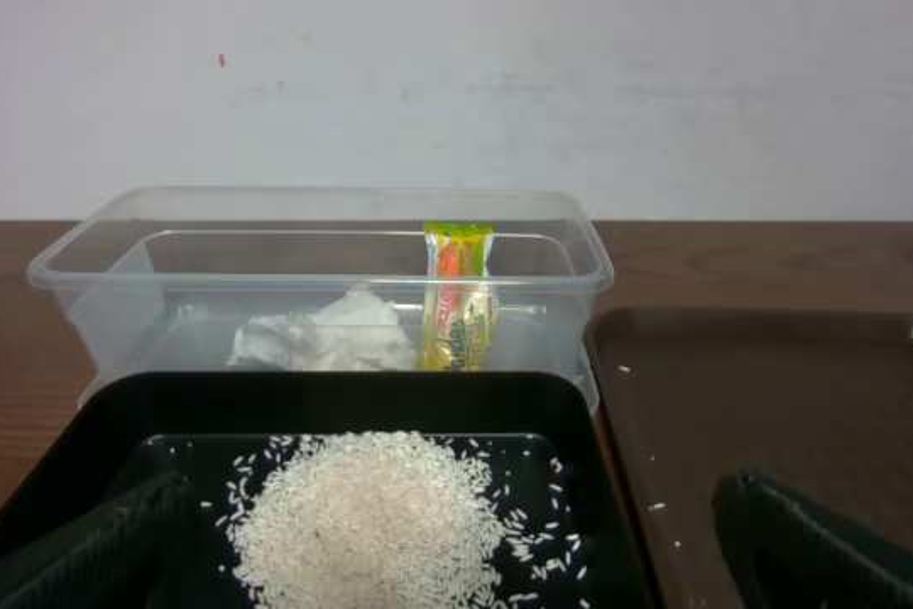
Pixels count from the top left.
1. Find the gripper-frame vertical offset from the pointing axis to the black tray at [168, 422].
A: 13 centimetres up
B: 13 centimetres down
B
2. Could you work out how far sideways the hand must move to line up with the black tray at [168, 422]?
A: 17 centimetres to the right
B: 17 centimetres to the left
B
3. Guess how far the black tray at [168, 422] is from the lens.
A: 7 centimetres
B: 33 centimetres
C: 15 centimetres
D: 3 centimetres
B
